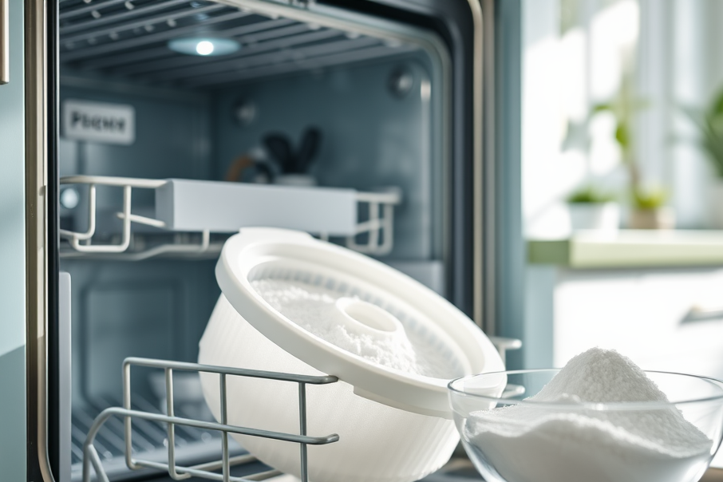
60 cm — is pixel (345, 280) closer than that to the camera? no
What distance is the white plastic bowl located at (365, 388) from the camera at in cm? 104.6 cm
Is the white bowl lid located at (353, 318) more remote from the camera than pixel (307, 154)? no
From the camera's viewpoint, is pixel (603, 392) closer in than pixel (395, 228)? yes
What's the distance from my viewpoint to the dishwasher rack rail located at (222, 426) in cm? 109.5 cm
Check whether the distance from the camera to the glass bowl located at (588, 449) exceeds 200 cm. no
